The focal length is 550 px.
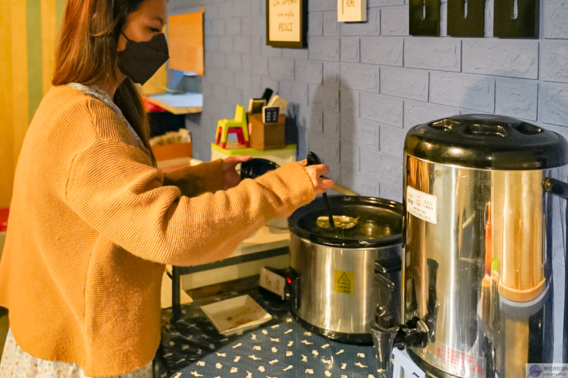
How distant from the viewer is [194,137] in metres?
3.67

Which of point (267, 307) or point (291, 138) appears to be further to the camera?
point (291, 138)

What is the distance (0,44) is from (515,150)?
2516mm

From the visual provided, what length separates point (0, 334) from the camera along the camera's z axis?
2.90 meters

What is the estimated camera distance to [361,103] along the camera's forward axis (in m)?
1.82

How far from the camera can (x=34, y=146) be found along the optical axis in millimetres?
1093

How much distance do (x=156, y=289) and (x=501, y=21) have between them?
98 cm

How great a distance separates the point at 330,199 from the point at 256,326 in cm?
40

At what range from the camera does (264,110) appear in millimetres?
2186

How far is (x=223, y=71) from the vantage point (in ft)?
9.97

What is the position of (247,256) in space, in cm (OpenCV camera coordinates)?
(-12, 22, 176)

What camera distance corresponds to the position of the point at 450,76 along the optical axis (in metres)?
1.41

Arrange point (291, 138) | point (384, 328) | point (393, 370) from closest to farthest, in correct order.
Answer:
1. point (384, 328)
2. point (393, 370)
3. point (291, 138)

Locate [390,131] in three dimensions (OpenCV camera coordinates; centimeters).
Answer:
(33, -18, 169)

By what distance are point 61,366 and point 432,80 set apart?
1162 mm

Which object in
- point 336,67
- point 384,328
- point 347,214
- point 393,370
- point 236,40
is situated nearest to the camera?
point 384,328

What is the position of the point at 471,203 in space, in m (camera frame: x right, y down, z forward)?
(0.30, 0.02, 0.86)

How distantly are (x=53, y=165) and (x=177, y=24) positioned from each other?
280 centimetres

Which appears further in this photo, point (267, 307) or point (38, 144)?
point (267, 307)

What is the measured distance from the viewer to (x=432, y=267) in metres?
0.94

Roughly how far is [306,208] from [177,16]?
8.47 feet

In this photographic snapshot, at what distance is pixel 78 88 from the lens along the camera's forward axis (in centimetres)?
114

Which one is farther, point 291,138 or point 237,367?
point 291,138
